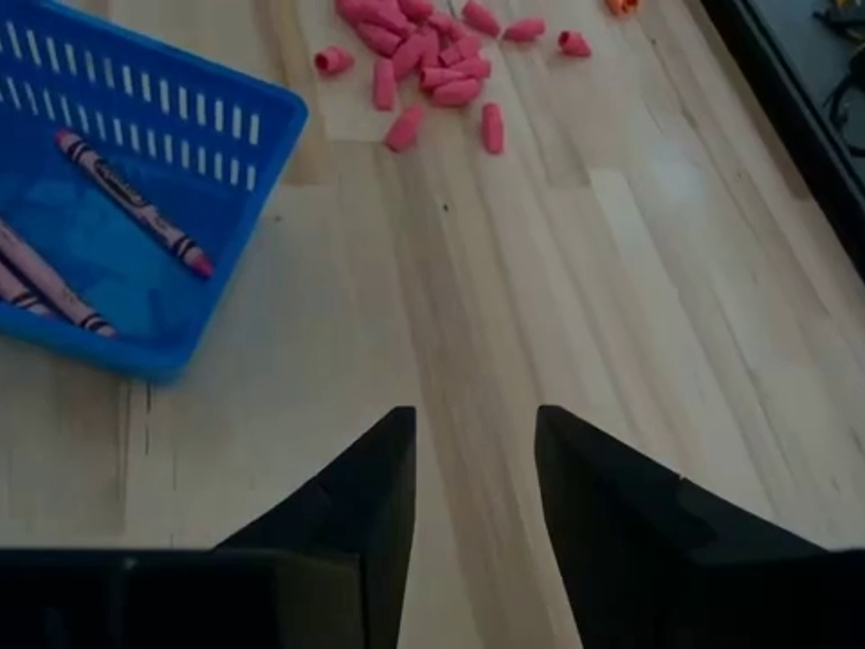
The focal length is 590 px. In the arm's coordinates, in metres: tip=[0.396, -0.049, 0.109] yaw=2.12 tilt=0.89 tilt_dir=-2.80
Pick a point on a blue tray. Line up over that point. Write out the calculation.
Blue tray: at (18, 65)
Spot straight below the gripper: (376, 534)
Error right in the picture ≈ -0.151 m
Error up in the picture ≈ 0.158 m
Picture right, in the arm's axes = (cos(yaw), sin(yaw)) = (cos(2.12), sin(2.12)) = (-0.522, 0.853)
Picture up, in the arm's axes = (-sin(yaw), cos(yaw)) = (-0.853, -0.522)
Move = error right × picture right + error up × picture up = -0.151 × (-0.522, 0.853) + 0.158 × (-0.853, -0.522) = (-0.056, -0.211) m
New position = tip + move = (0.396, -0.049) + (-0.056, -0.211) = (0.340, -0.260) m
Distance to move = √((-0.056)² + (-0.211)²) = 0.218 m
Lined up already (within 0.02 m)? 0.218 ≥ 0.02, so no
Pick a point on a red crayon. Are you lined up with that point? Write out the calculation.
Red crayon: at (4, 280)
Spot straight below the gripper: (376, 534)
Error right in the picture ≈ -0.138 m
Error up in the picture ≈ 0.076 m
Picture right, in the arm's axes = (cos(yaw), sin(yaw)) = (cos(2.12), sin(2.12)) = (-0.522, 0.853)
Picture up, in the arm's axes = (-sin(yaw), cos(yaw)) = (-0.853, -0.522)
Move = error right × picture right + error up × picture up = -0.138 × (-0.522, 0.853) + 0.076 × (-0.853, -0.522) = (0.007, -0.157) m
New position = tip + move = (0.396, -0.049) + (0.007, -0.157) = (0.403, -0.206) m
Distance to move = √(0.007² + (-0.157)²) = 0.157 m
Lined up (within 0.02 m)? 0.157 ≥ 0.02, so no
